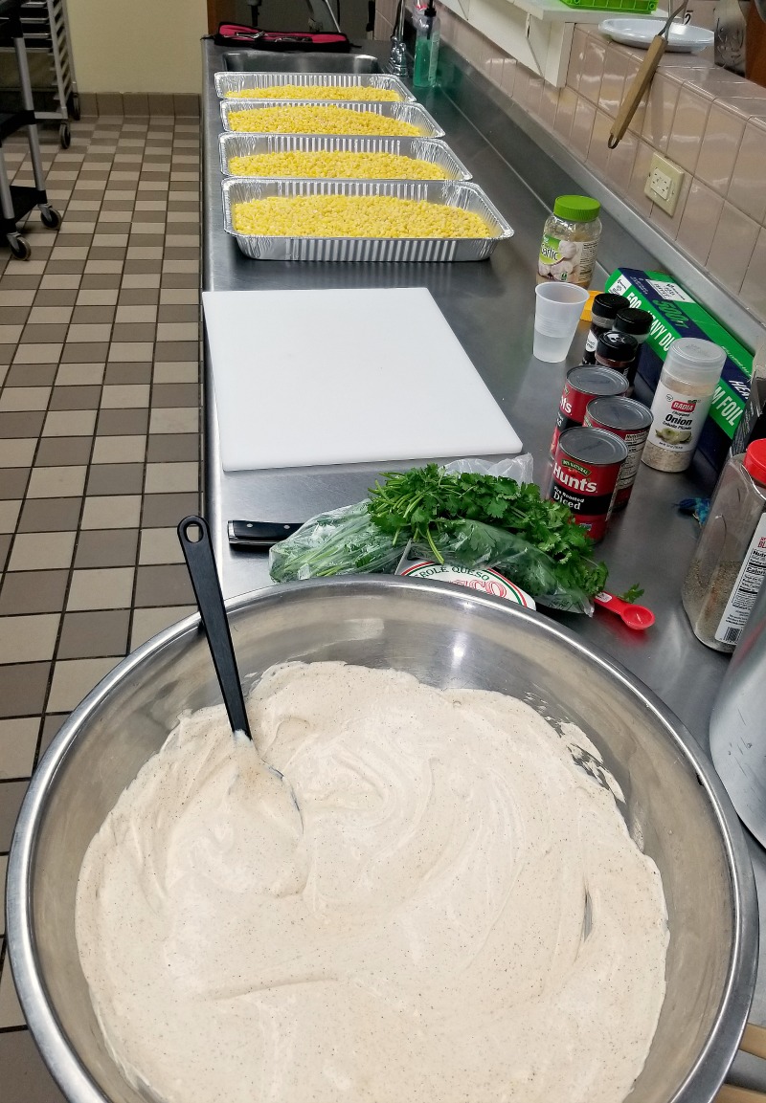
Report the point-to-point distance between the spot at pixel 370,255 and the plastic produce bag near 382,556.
0.91 m.
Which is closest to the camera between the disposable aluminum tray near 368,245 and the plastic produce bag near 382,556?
The plastic produce bag.
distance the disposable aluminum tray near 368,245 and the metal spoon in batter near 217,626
1.09 m.
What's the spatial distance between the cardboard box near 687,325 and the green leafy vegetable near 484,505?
0.49 m.
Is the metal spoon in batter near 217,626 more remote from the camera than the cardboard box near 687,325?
No.
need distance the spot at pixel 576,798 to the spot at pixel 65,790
0.44 m.
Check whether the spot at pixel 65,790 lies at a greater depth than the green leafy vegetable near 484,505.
No.
